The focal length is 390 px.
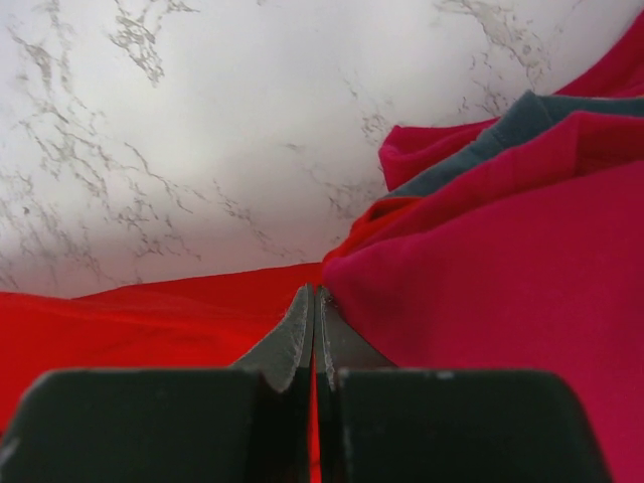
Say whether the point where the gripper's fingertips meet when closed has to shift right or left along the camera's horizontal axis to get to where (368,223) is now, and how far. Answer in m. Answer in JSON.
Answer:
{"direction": "right", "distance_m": 0.021}

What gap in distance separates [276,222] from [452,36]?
152 mm

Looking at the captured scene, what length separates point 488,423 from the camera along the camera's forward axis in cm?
3.1

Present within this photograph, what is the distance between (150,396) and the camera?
33 mm

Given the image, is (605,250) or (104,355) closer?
(605,250)

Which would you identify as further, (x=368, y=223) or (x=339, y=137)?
(x=339, y=137)

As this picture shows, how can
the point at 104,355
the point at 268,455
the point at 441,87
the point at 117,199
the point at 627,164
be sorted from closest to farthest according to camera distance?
the point at 268,455 → the point at 627,164 → the point at 441,87 → the point at 104,355 → the point at 117,199

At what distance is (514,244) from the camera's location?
0.389ft

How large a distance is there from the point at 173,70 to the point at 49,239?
167 mm

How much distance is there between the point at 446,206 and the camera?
0.438 ft

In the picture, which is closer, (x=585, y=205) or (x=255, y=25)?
(x=585, y=205)

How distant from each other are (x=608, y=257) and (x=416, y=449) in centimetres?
11.2

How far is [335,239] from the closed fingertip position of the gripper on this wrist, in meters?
0.107

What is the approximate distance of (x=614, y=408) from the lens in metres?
0.118

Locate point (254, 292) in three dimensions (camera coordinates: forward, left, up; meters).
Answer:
(0.249, 0.042, -0.032)

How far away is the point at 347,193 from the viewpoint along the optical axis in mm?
247

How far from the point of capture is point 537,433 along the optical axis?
0.031 m

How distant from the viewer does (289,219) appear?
0.259 meters

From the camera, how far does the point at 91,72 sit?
276mm

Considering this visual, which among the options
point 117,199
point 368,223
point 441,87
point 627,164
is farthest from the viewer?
point 117,199

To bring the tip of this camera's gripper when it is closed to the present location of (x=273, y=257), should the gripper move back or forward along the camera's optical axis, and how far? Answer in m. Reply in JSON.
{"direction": "forward", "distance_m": 0.117}

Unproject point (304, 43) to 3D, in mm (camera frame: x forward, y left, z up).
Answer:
(239, 10, 121)

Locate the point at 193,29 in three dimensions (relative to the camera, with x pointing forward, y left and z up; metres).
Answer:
(0.254, 0.082, 0.138)

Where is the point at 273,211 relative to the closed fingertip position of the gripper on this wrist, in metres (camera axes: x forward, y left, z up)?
(0.111, 0.029, 0.041)

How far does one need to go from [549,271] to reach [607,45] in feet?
0.537

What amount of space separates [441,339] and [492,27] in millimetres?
182

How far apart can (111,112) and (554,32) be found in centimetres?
28.3
